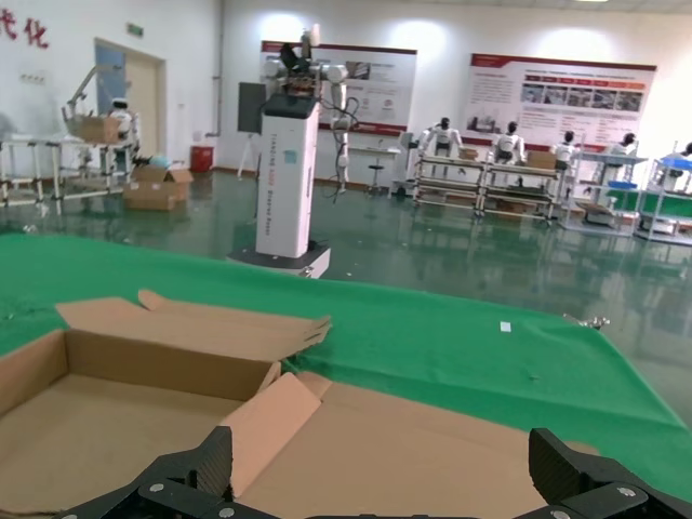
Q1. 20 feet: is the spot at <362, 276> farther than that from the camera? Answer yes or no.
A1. No

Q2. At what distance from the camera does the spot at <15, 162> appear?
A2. That's 14.5 feet.

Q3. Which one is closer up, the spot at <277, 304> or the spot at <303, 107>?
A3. Pretty sure it's the spot at <277, 304>.

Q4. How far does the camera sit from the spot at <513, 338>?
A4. 2.2 feet.

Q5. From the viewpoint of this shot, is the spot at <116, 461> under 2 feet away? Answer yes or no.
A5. Yes

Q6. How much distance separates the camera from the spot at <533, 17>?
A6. The camera is 19.1 feet from the spot at <533, 17>.

